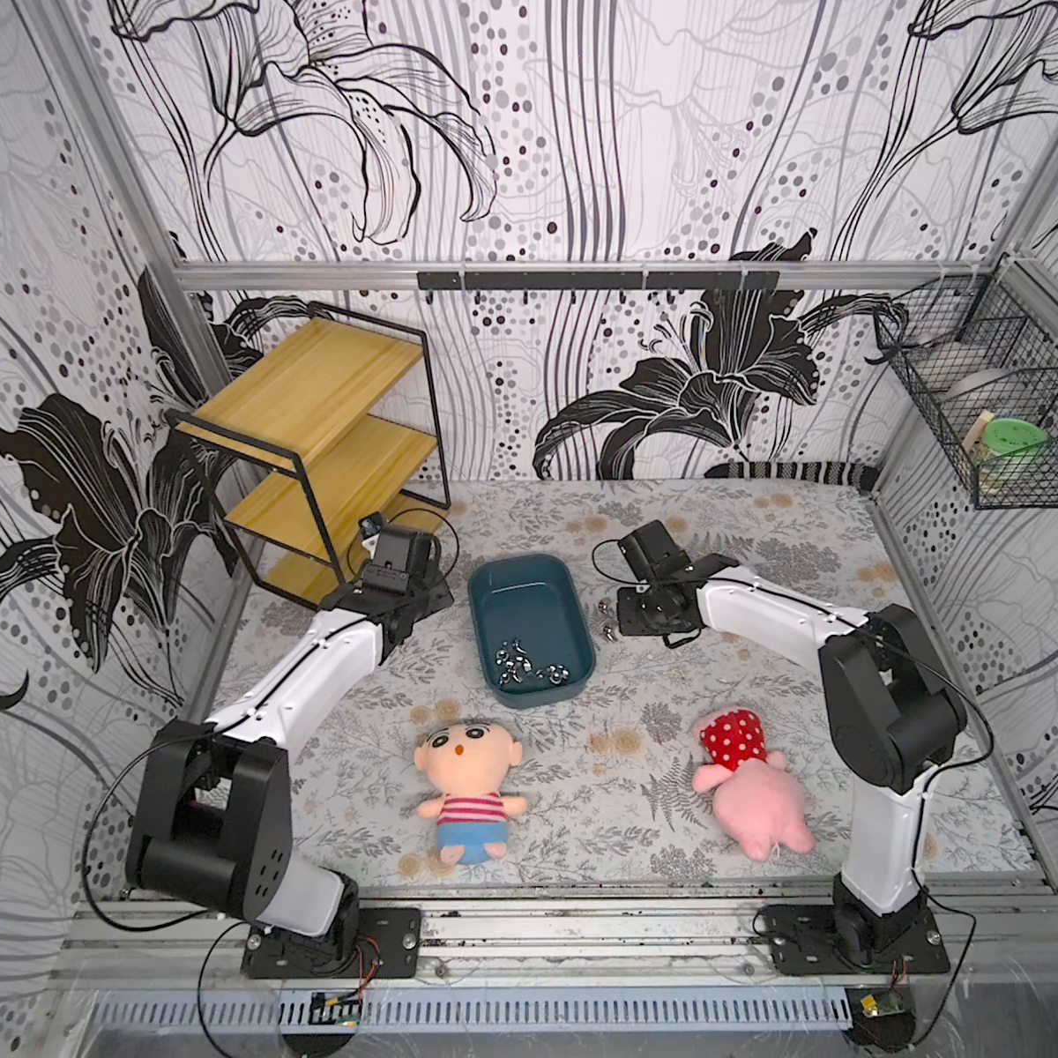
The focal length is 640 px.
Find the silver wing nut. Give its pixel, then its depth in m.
(602, 605), 1.045 m
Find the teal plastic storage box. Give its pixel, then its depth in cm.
(534, 606), 104.7 cm
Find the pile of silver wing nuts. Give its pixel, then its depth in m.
(513, 666), 0.979 m
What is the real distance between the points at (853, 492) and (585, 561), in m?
0.54
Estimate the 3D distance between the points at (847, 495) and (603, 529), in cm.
47.4
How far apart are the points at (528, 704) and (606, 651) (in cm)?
14.9
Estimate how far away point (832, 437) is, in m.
1.21
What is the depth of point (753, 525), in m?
1.17
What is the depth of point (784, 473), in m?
1.23
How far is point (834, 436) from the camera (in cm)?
120.3
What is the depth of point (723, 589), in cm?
67.3
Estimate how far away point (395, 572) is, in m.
0.69
